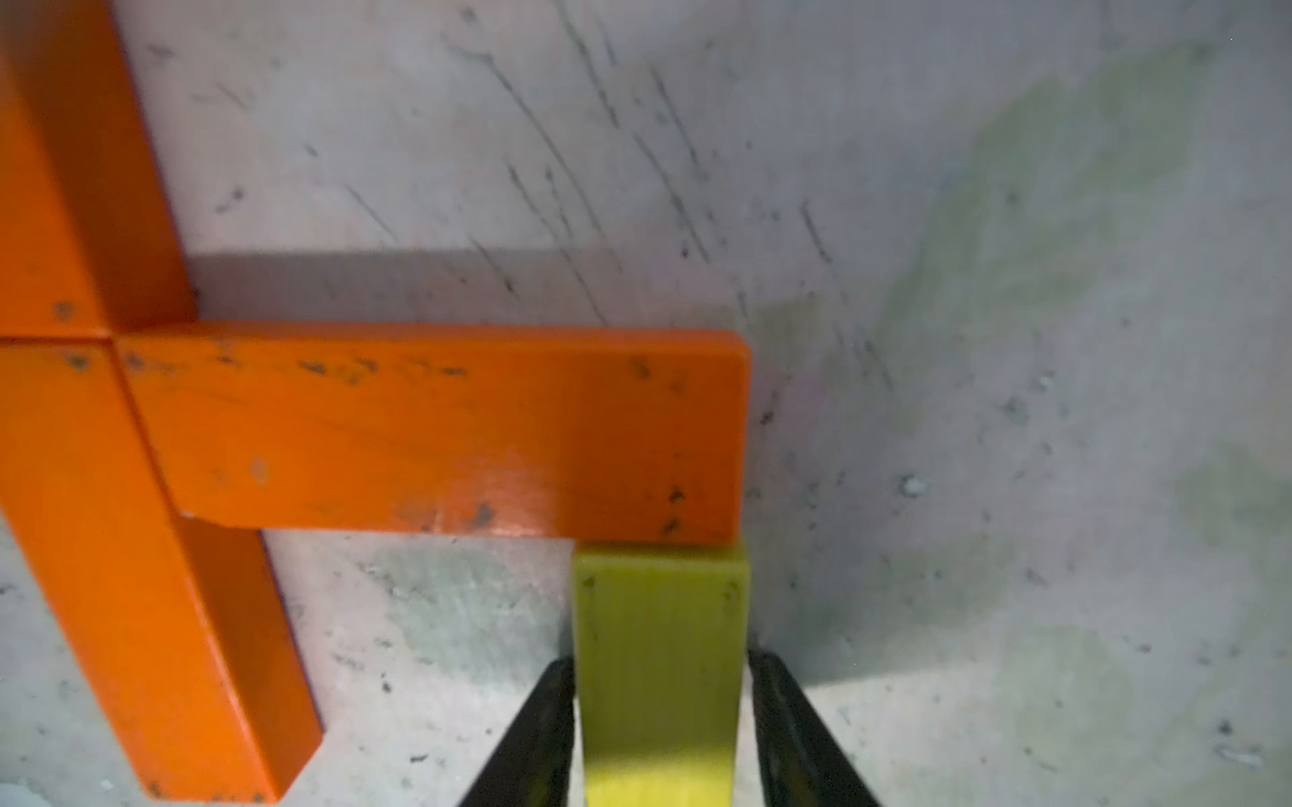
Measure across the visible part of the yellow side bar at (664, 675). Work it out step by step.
Actual size ≈ 2.7 cm
Edge pixels: (576, 675), (741, 675)
Size in the image = 741 - 576 = 165 px
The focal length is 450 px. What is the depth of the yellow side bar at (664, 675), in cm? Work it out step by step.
Distance from the camera = focal length · actual size / size in the image = 450 · 2.7 / 165 = 7.4 cm
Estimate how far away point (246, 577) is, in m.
0.087
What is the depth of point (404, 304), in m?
0.076
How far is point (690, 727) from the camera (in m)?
0.079
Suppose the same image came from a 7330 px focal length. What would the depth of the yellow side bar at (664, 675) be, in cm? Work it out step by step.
Distance from the camera = focal length · actual size / size in the image = 7330 · 2.7 / 165 = 119.9 cm
